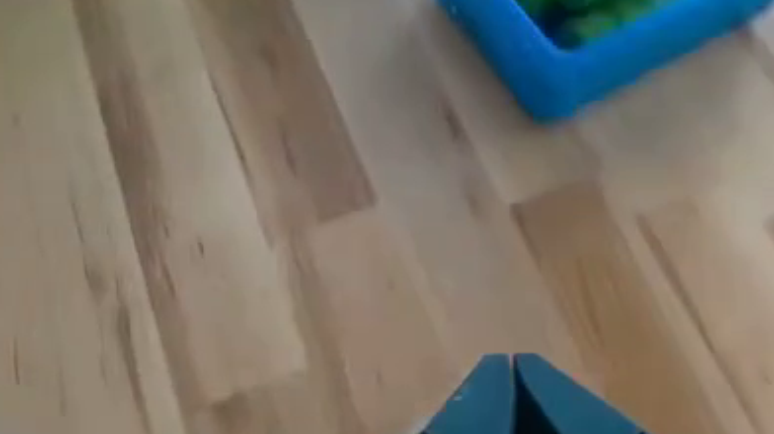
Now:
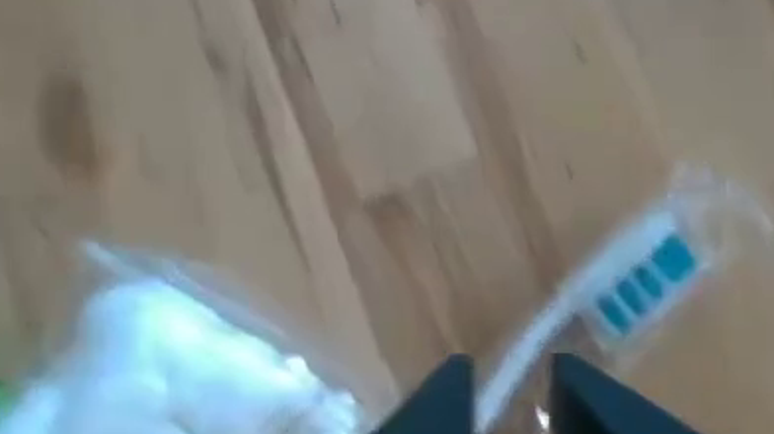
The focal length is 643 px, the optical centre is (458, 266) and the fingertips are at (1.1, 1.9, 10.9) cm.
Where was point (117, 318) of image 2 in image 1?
out of view
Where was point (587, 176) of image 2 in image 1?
[393, 382]
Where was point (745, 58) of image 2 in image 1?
[513, 297]
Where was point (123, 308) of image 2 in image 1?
out of view
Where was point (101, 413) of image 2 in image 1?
out of view
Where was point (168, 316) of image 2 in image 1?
out of view
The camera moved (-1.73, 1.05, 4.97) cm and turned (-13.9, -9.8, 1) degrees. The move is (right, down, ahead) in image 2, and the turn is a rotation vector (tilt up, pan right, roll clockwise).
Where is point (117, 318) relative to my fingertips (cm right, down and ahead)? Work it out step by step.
Match in image 1: out of view, so can't triangulate
Depth by eye ≈ 15.5 cm
Right of the camera = (x - centre x) · depth / focal length = (117 - 458) · 15.5 / 643 = -8.2 cm
Down from the camera = (y - centre y) · depth / focal length = (318 - 266) · 15.5 / 643 = 1.3 cm
Offset = (right, down, depth) - fingertips = (-8.2, 1.3, 15.5) - (1.1, 1.9, 10.9) = (-9.3, -0.6, 4.6) cm
Is that point where the fingertips would close? no
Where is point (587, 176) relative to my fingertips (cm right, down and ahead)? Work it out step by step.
Match in image 1: (393, 382)
Lens distortion: small
Corrected for the turn = (393, 382) rotated by (13.9, 9.8, -1) degrees = (505, 224)
Shift in x = 505 - 587 = -82 px
Pixels from centre = 505 - 458 = 47 px
Depth = (focal length · move right - pixels from centre · move ahead) / shift = (643 · (-1.73) - 47 · 4.97) / (-82) = (-1112.39 - 233.59) / (-82) = -1345.98 / (-82) = 16.4 cm
Right of the camera = (x - centre x) · depth / focal length = (587 - 458) · 16.4 / 643 = 3.3 cm
Down from the camera = (y - centre y) · depth / focal length = (176 - 266) · 16.4 / 643 = -2.3 cm
Offset = (right, down, depth) - fingertips = (3.3, -2.3, 16.4) - (1.1, 1.9, 10.9) = (2.2, -4.2, 5.5) cm
Is that point where the fingertips would close? no
